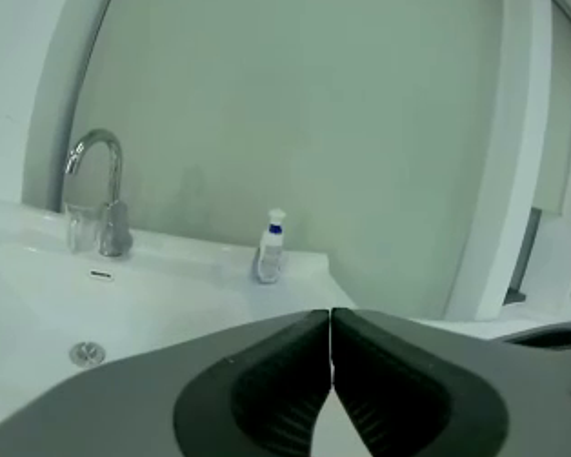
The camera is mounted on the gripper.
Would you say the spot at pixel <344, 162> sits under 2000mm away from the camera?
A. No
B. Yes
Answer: B
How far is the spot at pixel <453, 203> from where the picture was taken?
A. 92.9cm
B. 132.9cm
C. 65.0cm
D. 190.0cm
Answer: A
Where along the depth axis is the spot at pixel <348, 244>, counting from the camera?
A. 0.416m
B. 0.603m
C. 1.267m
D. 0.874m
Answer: D
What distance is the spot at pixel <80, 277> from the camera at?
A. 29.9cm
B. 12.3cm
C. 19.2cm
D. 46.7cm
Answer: D
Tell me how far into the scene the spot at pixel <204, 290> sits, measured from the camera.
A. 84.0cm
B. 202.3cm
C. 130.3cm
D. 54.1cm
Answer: D
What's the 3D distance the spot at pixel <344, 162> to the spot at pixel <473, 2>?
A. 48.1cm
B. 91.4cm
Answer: B
